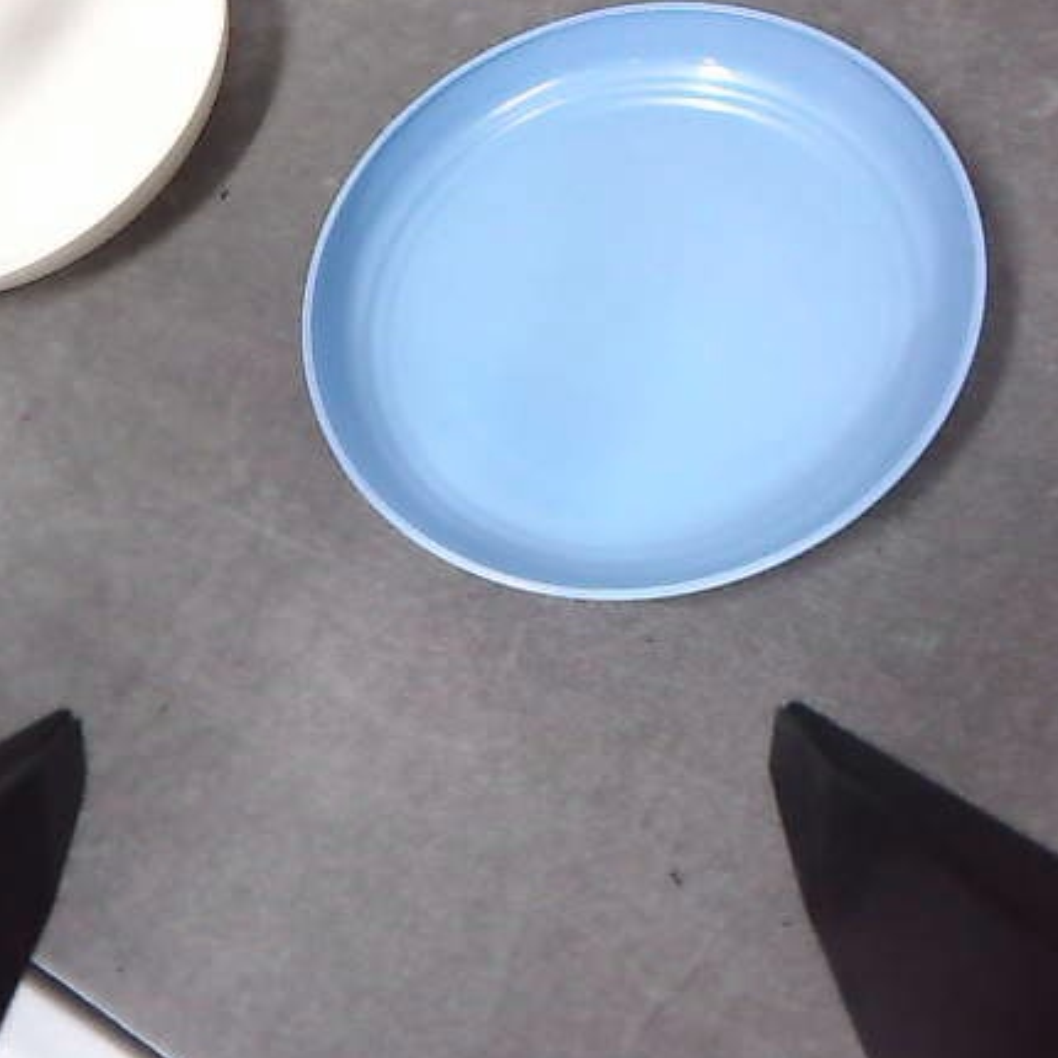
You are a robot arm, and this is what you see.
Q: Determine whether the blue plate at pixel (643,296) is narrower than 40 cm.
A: yes
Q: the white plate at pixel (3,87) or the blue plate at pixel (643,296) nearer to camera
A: the blue plate
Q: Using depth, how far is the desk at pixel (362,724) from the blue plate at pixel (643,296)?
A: 15.9 cm
